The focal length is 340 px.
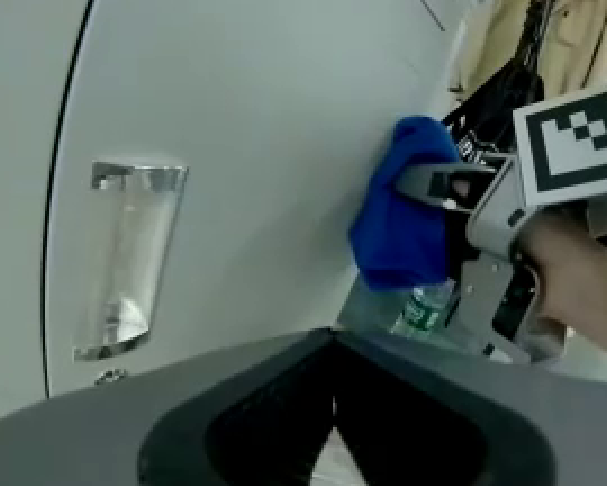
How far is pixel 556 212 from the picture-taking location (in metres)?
0.174

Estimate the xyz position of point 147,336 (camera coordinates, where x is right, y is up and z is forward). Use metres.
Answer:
(-0.085, -0.053, 0.184)

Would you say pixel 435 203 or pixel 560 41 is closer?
pixel 435 203

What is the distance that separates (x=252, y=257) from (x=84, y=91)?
0.457 feet

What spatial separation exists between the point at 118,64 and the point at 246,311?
0.182 m

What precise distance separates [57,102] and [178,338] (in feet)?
0.498

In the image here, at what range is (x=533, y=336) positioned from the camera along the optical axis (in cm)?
18.7

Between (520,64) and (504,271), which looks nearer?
(504,271)

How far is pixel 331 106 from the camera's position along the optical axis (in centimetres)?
19.1

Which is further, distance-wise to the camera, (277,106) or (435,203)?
(435,203)

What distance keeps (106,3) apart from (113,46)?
0.014 metres

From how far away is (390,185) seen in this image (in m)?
0.277

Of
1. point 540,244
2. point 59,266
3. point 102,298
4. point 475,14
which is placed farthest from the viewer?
point 475,14

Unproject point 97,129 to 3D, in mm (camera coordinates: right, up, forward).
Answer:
(-74, 37, 108)

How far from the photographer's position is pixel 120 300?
0.517 ft

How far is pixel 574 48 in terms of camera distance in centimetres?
83.2

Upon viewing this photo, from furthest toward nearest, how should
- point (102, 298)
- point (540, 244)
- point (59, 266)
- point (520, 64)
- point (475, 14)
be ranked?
point (475, 14), point (520, 64), point (540, 244), point (102, 298), point (59, 266)

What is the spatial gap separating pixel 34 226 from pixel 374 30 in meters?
0.203

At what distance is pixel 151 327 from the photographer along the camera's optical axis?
0.601 feet

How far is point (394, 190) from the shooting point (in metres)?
0.277

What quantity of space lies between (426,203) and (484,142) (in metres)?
0.645

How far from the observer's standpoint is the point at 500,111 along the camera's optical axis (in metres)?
0.728

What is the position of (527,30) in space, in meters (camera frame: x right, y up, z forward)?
(0.675, 0.614, 0.757)
